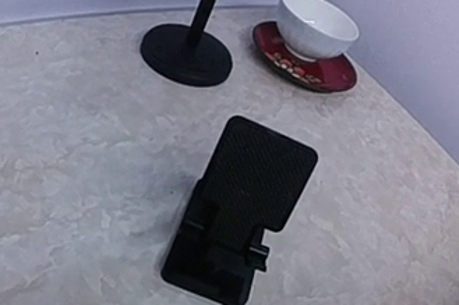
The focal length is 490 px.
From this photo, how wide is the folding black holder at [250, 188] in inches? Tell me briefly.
It's about 2.5 inches across.
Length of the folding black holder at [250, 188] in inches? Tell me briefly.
Approximately 5.3 inches.
